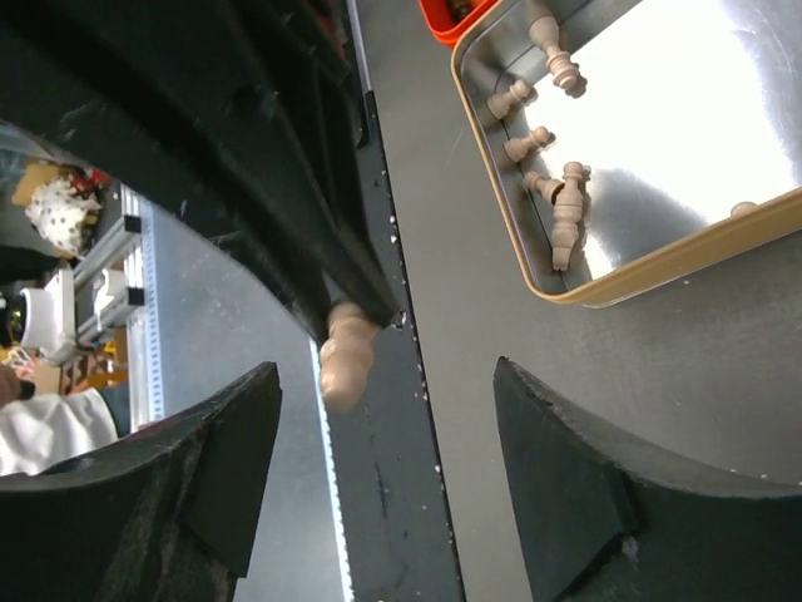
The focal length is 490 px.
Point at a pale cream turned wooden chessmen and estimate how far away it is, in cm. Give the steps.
Pixel: (346, 354)
Endpoints: (321, 350), (371, 363)
Span in the image = √((371 − 321)² + (363 − 350)²) = 52 px
Real span ≈ 1.4 cm
Distance from the camera = focal length × real span / span in the image = 490 × 1.4 / 52 = 13.2 cm
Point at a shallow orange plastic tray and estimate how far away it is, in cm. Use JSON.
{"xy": [444, 30], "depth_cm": 32.8}
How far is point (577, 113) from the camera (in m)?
0.307
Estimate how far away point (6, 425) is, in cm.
82.6
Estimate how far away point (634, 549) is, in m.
0.060
